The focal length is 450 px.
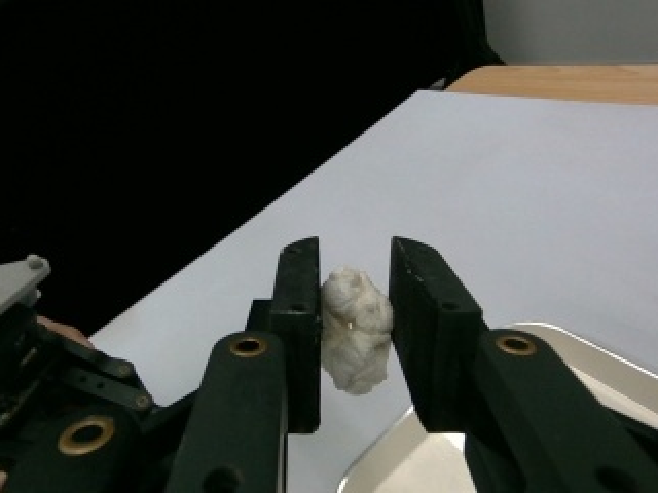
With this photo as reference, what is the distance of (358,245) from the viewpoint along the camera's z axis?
0.385 m

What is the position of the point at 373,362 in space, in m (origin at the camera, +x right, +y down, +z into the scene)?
(0.009, 0.025, 0.095)

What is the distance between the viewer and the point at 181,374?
35.9 centimetres

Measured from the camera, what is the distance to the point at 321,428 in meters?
0.265

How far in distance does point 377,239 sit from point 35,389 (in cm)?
26.1

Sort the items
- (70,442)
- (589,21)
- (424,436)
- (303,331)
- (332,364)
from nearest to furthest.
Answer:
(70,442) → (303,331) → (332,364) → (424,436) → (589,21)

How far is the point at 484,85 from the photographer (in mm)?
533

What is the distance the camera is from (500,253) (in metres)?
0.307

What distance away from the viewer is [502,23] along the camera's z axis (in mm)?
1014

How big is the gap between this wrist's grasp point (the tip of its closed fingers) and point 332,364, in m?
0.024

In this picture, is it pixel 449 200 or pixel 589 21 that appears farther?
pixel 589 21

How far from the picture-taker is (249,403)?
5.8cm

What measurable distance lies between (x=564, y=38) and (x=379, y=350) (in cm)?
102.1

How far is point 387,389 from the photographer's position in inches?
10.46

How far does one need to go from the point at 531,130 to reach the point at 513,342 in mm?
380

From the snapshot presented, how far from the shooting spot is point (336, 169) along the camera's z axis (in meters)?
0.515

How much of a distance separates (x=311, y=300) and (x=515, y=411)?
3.6cm

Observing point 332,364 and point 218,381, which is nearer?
point 218,381

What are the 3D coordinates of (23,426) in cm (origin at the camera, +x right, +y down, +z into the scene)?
(-13.8, 8.2, 19.7)

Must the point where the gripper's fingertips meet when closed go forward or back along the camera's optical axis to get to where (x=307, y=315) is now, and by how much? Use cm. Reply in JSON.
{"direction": "back", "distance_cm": 3.7}

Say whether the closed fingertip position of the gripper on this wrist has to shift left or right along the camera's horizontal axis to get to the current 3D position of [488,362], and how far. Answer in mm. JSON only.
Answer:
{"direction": "right", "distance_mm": 18}

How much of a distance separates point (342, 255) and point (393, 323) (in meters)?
0.286

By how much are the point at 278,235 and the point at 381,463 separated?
0.274 metres

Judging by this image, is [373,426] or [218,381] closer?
[218,381]

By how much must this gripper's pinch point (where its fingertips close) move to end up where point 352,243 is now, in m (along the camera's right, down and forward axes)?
(0.014, -0.009, 0.278)

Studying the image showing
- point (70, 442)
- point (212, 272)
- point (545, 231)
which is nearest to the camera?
point (70, 442)

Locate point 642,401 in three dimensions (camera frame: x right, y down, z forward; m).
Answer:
(0.138, 0.068, 0.199)
